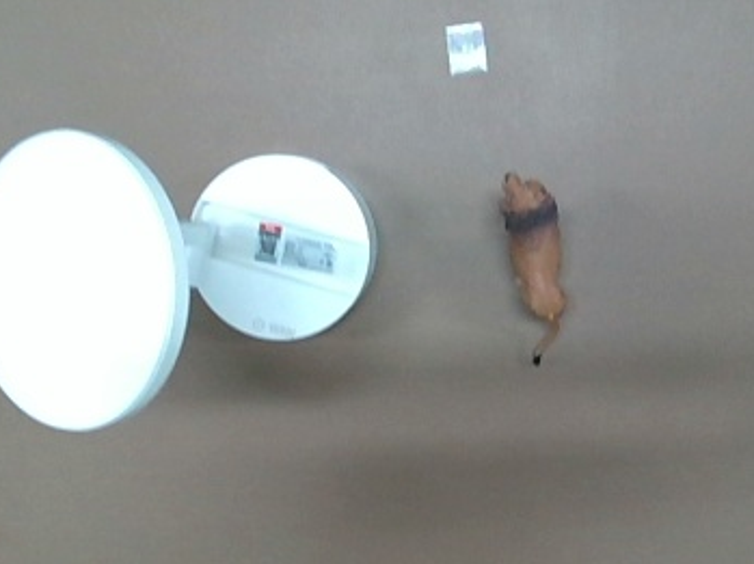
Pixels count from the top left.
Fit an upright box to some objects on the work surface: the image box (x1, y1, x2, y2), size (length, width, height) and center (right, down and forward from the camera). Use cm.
1. brown dog figurine: [501, 173, 568, 365], [11.5, 3.2, 6.4], [10.0, -1.0, 51.5] cm

